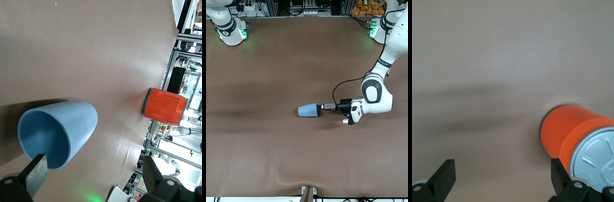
[request] With depth held fixed, what translation aligns the gripper with the cup @ <58, 139> (centimetres)?
[reply] 5.9 cm left, 0.1 cm up
[request] Distance from the jaw tips to the cup @ <58, 139> along the approach axis (centimetres)?
[reply] roughly 7.7 cm
